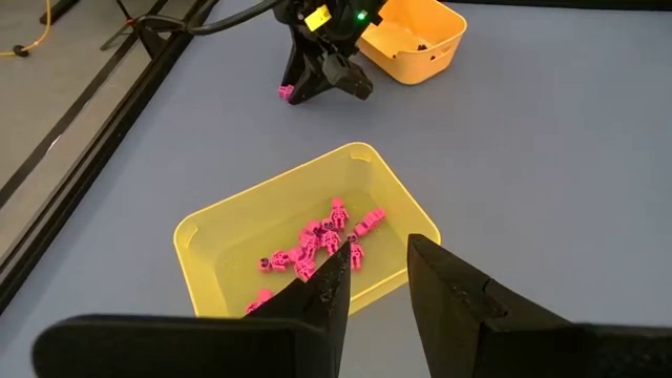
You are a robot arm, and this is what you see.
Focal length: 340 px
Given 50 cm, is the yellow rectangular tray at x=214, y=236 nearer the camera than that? yes
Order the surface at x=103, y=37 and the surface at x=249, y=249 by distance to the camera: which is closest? the surface at x=249, y=249
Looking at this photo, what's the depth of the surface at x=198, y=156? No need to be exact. It's roughly 40 cm from the lens.
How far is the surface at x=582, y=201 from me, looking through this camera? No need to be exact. 34 cm, roughly.
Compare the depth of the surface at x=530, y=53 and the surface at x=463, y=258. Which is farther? That's the surface at x=530, y=53.
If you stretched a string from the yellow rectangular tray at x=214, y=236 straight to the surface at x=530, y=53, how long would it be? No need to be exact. Close to 48 cm.
